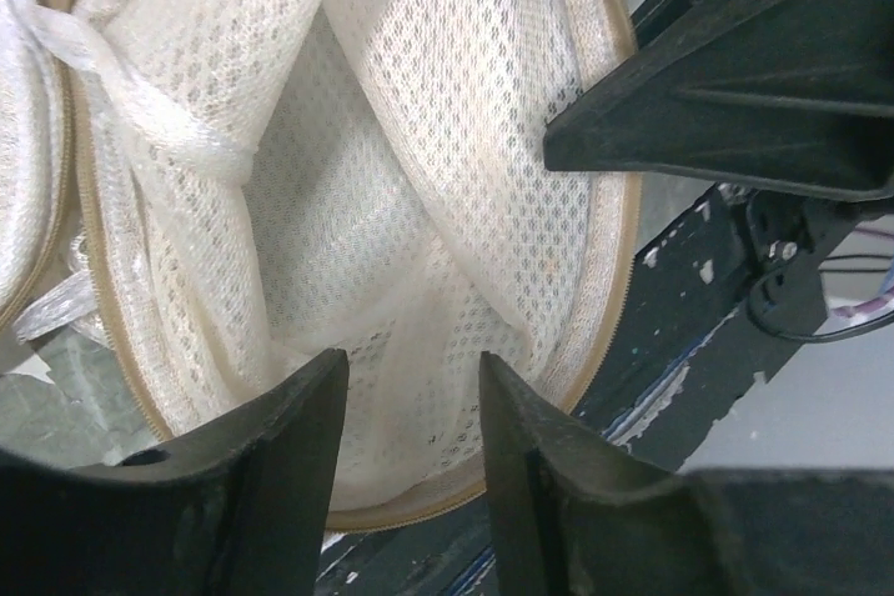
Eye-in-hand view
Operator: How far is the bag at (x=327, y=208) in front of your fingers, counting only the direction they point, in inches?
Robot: ~2.2 inches
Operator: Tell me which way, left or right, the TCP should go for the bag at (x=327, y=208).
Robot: left
